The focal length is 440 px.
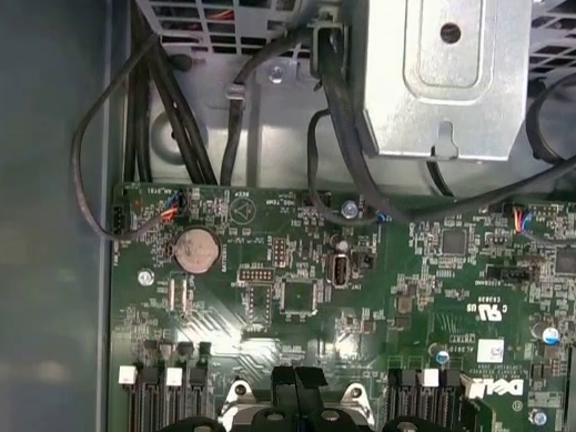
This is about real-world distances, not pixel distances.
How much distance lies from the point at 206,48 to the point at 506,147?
13.8cm

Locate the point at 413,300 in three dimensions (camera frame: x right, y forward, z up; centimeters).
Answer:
(6.2, 21.9, -4.2)

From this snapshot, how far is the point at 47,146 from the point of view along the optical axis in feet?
0.47

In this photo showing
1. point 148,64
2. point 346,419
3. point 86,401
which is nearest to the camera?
point 346,419

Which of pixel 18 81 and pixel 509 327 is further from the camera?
pixel 509 327

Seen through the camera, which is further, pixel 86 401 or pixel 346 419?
pixel 86 401

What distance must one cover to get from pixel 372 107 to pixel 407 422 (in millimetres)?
86

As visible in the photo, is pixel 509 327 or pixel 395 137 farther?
pixel 509 327

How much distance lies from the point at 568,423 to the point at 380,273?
124 millimetres

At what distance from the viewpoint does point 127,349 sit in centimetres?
20.7

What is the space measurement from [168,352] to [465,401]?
5.62 inches

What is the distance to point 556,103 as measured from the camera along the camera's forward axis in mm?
237

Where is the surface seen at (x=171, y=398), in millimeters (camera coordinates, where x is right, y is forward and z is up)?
(-56, 207, -87)

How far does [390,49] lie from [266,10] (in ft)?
0.18

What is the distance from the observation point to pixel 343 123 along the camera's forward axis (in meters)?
0.14

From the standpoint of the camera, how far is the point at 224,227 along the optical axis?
0.21 m

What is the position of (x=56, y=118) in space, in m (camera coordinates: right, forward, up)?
(-0.080, 0.147, 0.034)

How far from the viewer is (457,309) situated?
0.22m

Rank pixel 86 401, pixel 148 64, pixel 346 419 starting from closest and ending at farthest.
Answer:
1. pixel 346 419
2. pixel 86 401
3. pixel 148 64

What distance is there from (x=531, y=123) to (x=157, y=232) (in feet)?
0.60

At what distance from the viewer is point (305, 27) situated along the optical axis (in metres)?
0.17

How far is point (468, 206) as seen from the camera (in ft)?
0.69

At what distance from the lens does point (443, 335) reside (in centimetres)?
22.1
